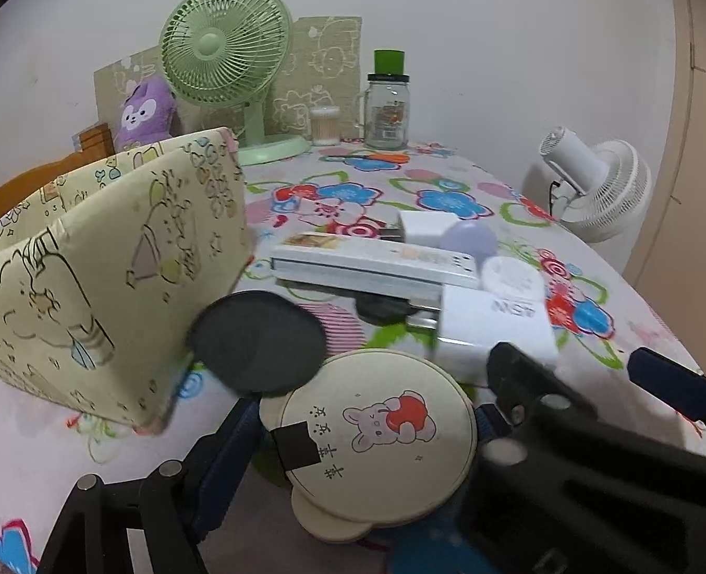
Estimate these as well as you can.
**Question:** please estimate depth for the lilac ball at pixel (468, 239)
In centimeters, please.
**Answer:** About 19.9cm.

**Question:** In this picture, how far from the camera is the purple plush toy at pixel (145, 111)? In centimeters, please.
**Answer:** About 45.0cm.

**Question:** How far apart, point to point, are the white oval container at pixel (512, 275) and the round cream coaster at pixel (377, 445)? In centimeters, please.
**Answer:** About 12.9cm.

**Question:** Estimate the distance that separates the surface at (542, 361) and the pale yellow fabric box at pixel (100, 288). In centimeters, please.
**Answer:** About 16.9cm.

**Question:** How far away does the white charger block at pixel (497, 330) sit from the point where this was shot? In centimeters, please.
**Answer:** About 12.9cm.

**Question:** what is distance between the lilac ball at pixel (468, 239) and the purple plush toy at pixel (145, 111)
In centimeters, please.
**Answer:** About 61.9cm.

